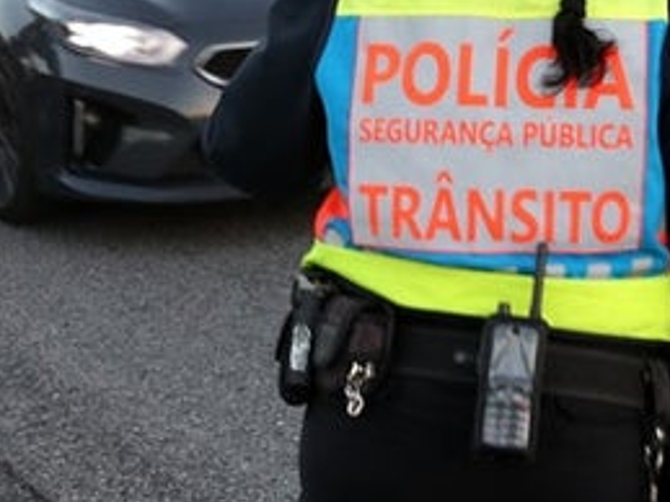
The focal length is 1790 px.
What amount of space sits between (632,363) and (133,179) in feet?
15.4

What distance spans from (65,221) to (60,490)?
2.89 m

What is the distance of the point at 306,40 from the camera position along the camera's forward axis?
214cm

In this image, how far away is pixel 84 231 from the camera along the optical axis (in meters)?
7.04

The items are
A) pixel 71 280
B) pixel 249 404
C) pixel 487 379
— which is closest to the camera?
pixel 487 379

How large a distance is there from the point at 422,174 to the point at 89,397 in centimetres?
321

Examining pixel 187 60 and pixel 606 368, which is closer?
pixel 606 368

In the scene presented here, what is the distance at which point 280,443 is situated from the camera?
15.7 ft

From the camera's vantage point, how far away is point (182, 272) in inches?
254

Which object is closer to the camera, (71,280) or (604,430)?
(604,430)

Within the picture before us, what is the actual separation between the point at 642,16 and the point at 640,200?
0.20m

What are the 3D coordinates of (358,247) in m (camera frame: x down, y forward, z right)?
(0.00, 2.11, 0.03)

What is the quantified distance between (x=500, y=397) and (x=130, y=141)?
15.5 ft

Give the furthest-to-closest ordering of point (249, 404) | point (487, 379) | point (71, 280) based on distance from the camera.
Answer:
1. point (71, 280)
2. point (249, 404)
3. point (487, 379)

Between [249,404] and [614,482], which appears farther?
[249,404]

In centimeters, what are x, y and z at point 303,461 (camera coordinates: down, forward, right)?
(25, 218, -4)

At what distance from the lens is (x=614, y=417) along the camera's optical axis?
6.77 feet

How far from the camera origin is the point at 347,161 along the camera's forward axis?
210 centimetres

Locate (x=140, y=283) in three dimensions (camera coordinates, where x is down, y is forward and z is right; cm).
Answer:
(12, 633, -69)

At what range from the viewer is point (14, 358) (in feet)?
17.9

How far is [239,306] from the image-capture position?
6049mm

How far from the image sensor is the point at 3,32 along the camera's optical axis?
22.6 ft

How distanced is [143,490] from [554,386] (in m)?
2.54
